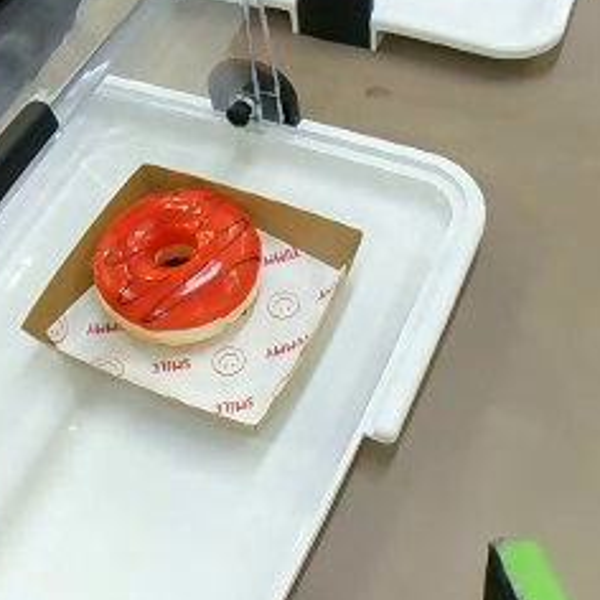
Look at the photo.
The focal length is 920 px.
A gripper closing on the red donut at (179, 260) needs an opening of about 8.9 centimetres.
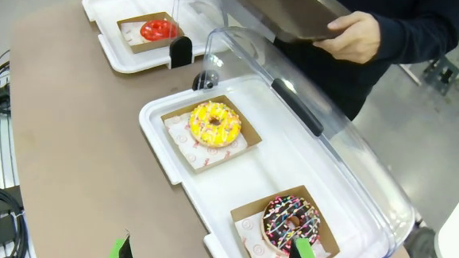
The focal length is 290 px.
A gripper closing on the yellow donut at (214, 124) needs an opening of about 9.6 centimetres.
